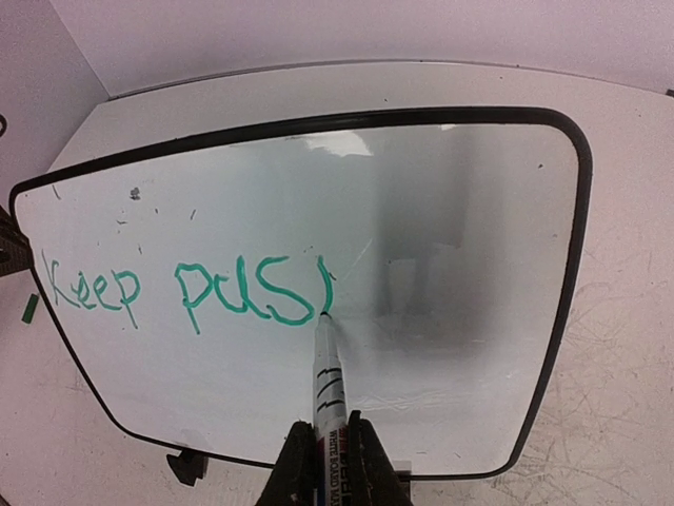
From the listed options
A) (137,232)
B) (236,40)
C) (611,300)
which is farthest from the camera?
(236,40)

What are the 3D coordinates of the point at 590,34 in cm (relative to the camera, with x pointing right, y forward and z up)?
(37.2, 35.8, 31.0)

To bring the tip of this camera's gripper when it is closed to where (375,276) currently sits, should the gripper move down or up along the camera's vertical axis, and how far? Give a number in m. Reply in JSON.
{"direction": "up", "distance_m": 0.042}

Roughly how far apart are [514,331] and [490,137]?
0.270ft

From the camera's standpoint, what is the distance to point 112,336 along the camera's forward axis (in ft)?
0.609

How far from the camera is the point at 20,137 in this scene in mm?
504

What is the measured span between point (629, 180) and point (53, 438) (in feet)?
2.233

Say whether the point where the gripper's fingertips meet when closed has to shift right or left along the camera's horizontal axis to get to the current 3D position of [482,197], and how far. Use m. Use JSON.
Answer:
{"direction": "right", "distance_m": 0.052}

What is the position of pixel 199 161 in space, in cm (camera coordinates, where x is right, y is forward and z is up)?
(-5.0, 13.0, 3.4)

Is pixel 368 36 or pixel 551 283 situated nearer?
pixel 551 283

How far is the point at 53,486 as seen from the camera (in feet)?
0.792

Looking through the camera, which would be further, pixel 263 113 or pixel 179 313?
pixel 263 113

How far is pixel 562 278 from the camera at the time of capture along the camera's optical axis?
12.5 centimetres

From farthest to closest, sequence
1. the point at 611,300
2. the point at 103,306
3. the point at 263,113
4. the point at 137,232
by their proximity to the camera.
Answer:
the point at 263,113 > the point at 611,300 > the point at 103,306 > the point at 137,232

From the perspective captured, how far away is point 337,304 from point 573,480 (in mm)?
226

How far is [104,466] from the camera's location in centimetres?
25.1

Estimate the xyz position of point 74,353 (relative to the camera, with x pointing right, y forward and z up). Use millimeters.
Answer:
(-177, 204, -71)

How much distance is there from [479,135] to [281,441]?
19.4cm

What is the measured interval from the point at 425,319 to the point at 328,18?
505 mm

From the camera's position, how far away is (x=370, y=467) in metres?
0.068

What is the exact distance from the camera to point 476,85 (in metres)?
0.420

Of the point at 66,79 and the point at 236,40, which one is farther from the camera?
the point at 66,79

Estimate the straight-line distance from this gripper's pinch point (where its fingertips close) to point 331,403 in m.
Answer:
0.009

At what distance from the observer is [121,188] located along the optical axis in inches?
5.56

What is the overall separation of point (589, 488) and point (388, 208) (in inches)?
10.04

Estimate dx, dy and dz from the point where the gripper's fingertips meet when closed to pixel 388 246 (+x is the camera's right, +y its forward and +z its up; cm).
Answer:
(2.0, 3.9, 5.3)

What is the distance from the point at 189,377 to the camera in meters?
0.187
